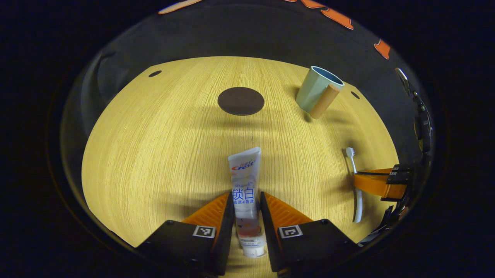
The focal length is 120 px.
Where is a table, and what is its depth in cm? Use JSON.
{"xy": [154, 147], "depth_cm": 16.0}
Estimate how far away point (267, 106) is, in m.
0.226
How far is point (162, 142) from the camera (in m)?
0.166
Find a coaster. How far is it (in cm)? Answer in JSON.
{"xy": [241, 100], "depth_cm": 22.5}
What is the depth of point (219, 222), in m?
0.077
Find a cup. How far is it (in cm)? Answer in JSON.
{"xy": [318, 92], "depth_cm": 18.5}
